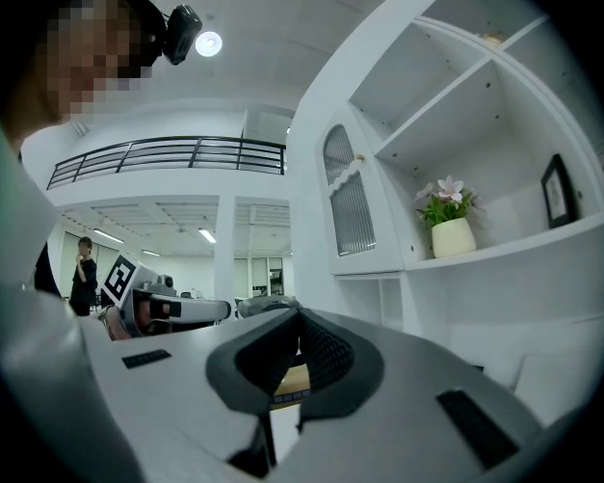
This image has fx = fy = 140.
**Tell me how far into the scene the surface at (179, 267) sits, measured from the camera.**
13.2 feet

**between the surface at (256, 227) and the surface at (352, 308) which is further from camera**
The surface at (256, 227)

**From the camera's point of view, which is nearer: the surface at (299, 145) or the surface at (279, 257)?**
The surface at (299, 145)

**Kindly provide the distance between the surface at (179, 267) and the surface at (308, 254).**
16.3 feet

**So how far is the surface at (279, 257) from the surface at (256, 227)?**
5.8 feet

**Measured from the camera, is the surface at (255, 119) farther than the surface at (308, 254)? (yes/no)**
Yes

